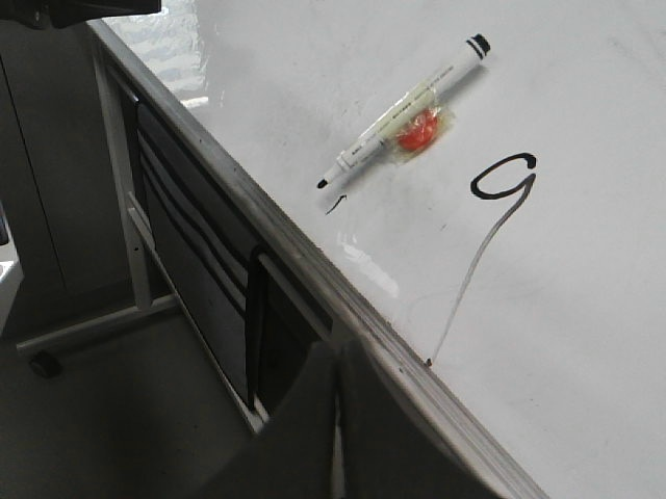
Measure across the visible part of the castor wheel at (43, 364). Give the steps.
True span: about 6.7 cm
Endpoints: (35, 355), (55, 376)
Span in pixels = sqrt((55 - 35)^2 + (376 - 355)^2) = 29 px
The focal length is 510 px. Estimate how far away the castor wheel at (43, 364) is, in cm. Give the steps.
Distance from the camera = focal length * true span / span in pixels = 510 * 6.7 / 29 = 117.8 cm
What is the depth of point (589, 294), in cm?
24.8
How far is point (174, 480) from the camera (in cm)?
103.7
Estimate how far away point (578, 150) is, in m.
0.276
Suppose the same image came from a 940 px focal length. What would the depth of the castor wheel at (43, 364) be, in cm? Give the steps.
Distance from the camera = focal length * true span / span in pixels = 940 * 6.7 / 29 = 217.2 cm
